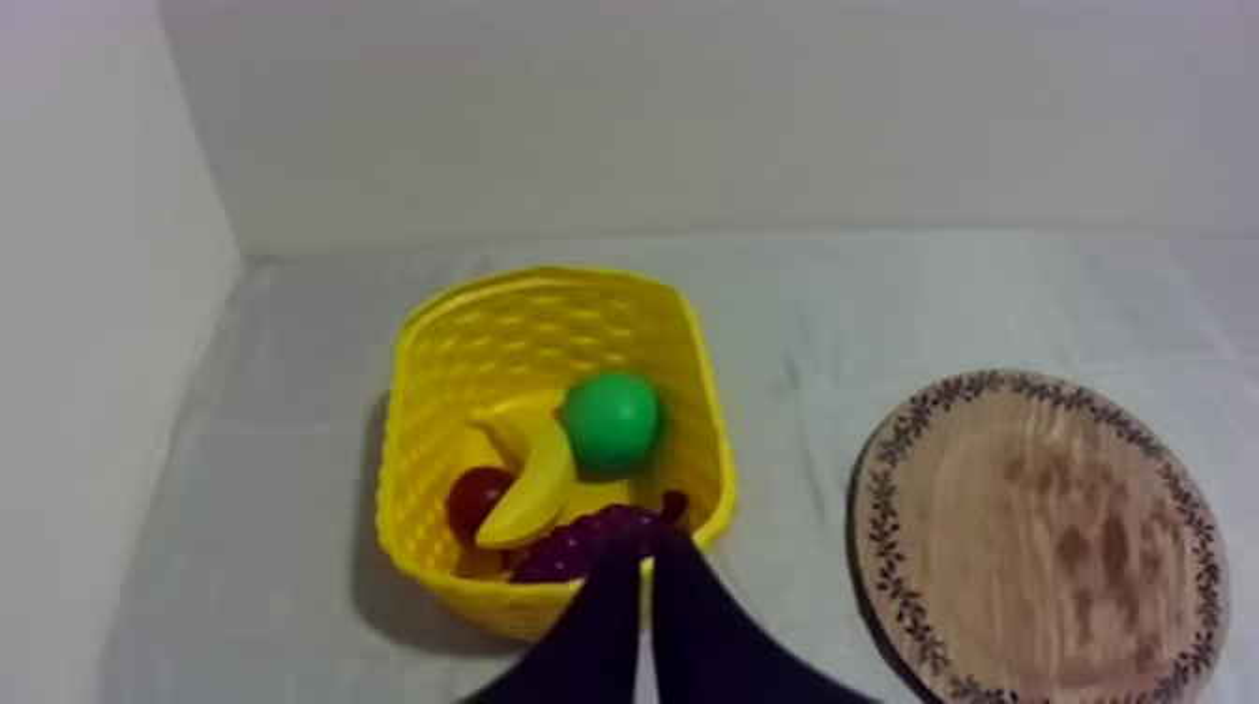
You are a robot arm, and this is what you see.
To move the yellow basket located at (x=422, y=506) farther from the middle of the picture, which way would it have to go, right or left? -> left
If arms enter from the left and right edges of the photo and the nearer arm always does the grasp, should the right arm take the yellow basket located at (x=422, y=506)? -> no
